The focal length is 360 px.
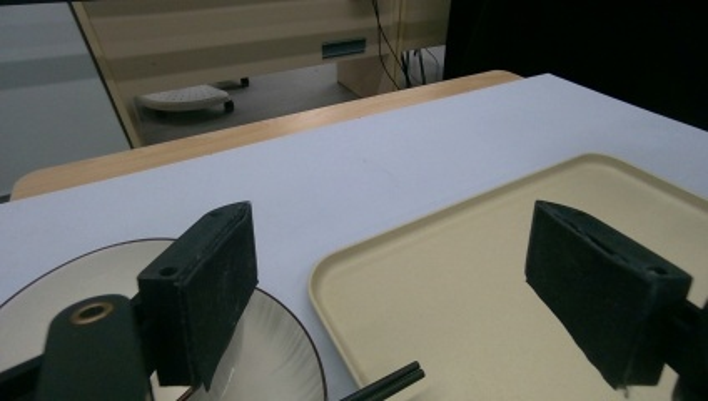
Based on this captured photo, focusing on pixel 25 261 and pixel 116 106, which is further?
pixel 116 106

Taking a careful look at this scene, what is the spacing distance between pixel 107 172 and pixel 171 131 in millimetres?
1389

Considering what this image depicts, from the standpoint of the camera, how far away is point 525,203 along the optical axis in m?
0.35

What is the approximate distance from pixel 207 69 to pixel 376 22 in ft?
2.35

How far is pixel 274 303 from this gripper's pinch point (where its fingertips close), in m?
0.14

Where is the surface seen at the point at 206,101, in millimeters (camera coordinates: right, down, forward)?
(-713, -480, 1740)

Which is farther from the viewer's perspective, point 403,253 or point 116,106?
point 116,106

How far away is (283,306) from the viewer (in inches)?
8.77

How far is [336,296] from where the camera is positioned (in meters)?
0.26

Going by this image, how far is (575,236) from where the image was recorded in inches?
3.10

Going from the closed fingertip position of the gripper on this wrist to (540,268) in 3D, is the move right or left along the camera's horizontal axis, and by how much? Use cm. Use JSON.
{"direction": "right", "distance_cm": 3.7}

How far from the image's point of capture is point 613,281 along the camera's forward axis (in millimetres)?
69

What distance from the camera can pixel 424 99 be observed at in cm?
58.8

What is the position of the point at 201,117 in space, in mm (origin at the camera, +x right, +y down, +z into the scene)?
(-743, -403, 1755)

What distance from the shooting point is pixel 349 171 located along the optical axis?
396 mm

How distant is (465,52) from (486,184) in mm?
1291

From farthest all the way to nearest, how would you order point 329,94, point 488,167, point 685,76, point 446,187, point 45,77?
point 329,94
point 45,77
point 685,76
point 488,167
point 446,187

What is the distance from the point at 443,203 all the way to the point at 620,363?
11.45 inches

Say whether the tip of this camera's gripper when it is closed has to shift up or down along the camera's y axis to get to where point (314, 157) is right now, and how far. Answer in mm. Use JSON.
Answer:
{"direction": "up", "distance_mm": 57}

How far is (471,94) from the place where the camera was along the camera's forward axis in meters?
0.57

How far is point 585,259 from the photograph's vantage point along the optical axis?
0.248 ft

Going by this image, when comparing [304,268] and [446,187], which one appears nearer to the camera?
[304,268]

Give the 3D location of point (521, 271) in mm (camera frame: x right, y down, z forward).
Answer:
(133, 56, 286)

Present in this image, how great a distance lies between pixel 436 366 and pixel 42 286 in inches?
8.78

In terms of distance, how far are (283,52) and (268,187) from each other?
3.975 ft

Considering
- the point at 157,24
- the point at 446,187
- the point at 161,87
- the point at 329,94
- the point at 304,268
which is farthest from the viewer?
the point at 329,94

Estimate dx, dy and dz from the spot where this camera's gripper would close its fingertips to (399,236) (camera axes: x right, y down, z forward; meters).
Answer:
(0.029, 0.023, 0.196)
